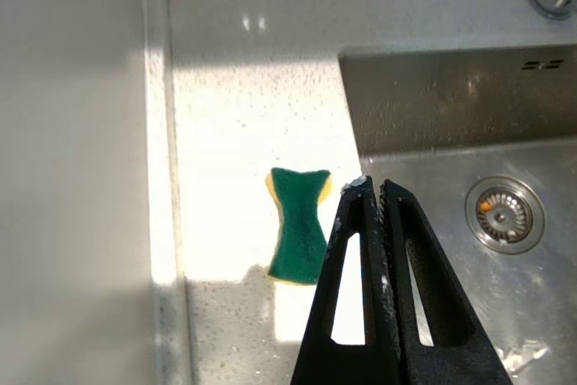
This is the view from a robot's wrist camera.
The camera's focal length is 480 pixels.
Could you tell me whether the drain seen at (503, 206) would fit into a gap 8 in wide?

Yes.

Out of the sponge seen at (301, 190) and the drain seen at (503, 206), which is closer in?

The sponge.

